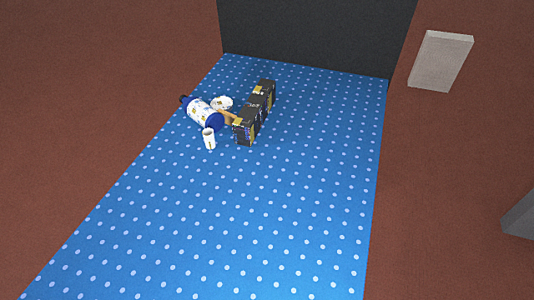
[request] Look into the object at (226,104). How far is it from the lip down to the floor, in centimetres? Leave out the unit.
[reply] 1.7
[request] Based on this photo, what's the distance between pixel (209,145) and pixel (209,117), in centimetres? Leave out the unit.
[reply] 8.8
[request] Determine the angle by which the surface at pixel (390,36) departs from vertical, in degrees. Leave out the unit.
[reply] 0
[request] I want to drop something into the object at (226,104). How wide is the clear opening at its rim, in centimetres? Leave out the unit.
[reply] 7.6
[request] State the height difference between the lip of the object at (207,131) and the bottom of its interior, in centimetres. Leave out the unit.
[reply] 5.8
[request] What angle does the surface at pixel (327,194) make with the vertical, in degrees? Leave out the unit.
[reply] 90
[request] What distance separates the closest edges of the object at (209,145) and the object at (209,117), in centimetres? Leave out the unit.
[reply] 2.4
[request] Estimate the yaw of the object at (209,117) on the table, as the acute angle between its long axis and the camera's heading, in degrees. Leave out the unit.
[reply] 44
